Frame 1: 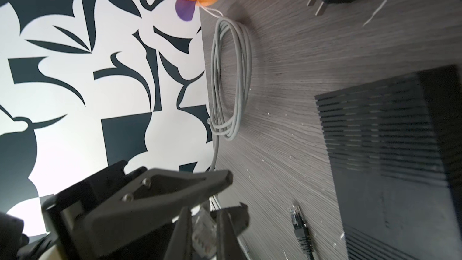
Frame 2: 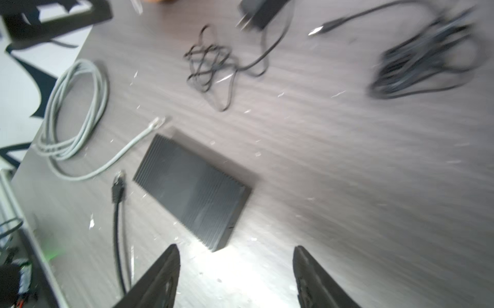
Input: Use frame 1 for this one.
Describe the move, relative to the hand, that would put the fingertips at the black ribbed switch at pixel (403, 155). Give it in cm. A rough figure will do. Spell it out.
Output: ten centimetres right, two centimetres up, two centimetres forward
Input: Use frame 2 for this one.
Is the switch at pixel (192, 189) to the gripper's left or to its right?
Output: left
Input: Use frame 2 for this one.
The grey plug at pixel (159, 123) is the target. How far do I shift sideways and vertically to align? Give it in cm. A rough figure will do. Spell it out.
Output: twelve centimetres left, one centimetre up
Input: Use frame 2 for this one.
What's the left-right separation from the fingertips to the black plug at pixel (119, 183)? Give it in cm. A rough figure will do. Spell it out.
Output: seventeen centimetres left
